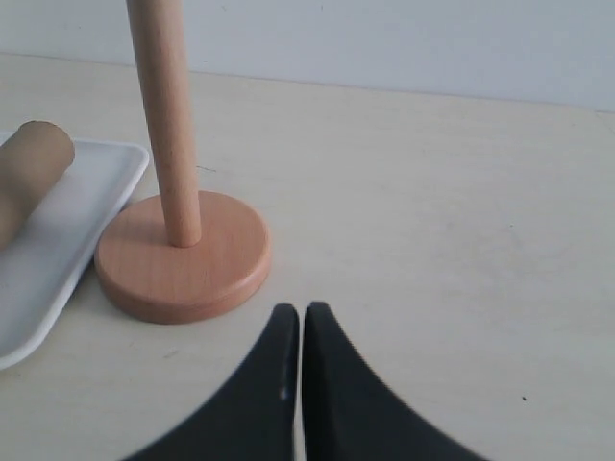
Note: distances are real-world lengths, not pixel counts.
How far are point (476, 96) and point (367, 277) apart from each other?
15.30 inches

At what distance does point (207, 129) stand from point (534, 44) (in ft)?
1.359

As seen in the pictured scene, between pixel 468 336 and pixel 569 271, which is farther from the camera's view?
pixel 569 271

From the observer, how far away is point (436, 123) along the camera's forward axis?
0.579 metres

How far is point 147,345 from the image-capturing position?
0.306m

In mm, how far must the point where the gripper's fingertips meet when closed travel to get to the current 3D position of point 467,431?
202

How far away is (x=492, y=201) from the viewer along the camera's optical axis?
455mm

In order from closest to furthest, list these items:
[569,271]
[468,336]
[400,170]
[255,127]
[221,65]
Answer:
[468,336]
[569,271]
[400,170]
[255,127]
[221,65]

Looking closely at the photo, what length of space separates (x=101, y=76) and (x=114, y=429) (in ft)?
1.632

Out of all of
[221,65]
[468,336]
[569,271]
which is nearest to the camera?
[468,336]

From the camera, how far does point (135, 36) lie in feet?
0.811

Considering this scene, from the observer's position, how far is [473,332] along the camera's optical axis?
1.080ft

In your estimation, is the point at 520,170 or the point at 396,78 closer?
the point at 520,170

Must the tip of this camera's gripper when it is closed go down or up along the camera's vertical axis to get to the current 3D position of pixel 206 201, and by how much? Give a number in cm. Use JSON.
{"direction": "up", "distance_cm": 4.0}

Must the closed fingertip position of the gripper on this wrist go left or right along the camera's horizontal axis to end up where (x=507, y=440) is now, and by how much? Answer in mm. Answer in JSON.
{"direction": "right", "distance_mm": 114}

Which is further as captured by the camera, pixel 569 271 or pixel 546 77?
pixel 546 77

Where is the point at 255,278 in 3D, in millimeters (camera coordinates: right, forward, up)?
(-37, 339, -48)

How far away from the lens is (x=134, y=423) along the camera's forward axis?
266mm

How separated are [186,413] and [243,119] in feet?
1.193

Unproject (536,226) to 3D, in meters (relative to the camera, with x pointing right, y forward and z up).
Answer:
(0.207, 0.428, -0.013)

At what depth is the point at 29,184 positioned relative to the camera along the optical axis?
1.212ft

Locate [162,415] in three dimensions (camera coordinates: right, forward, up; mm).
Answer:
(-81, 270, -116)

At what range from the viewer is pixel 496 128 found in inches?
22.68

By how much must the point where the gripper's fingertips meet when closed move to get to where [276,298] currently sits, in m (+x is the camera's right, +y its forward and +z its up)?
(-0.021, 0.223, -0.031)

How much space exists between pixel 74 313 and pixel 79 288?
0.075 ft

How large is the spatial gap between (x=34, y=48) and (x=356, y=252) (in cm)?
55.8

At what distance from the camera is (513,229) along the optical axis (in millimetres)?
423
